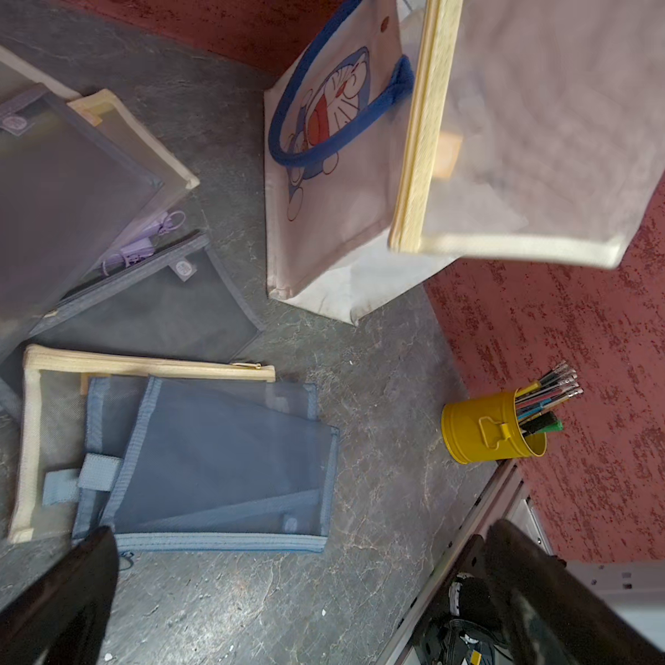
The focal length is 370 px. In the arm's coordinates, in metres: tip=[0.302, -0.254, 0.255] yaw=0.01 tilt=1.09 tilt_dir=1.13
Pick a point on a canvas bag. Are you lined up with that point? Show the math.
Canvas bag: at (334, 98)
Spot straight below the gripper: (85, 530)
Offset right in the picture ~ 0.120 m
Offset up in the picture ~ 0.387 m
Picture right, in the arm's axes = (cos(yaw), sin(yaw)) = (cos(0.01), sin(0.01)) = (1.000, 0.010)
Picture up, in the arm's axes = (-sin(yaw), cos(yaw)) = (-0.010, 1.000)
Move = offset right * picture right + offset up * picture up = 0.120 * (1.000, 0.010) + 0.387 * (-0.010, 1.000) = (0.116, 0.388) m
New position = tip + move = (0.302, -0.254) + (0.116, 0.388) = (0.418, 0.134) m
Length of the move = sqrt(0.116**2 + 0.388**2) = 0.405 m
Lined up (within 0.02 m)? 0.405 >= 0.02, so no
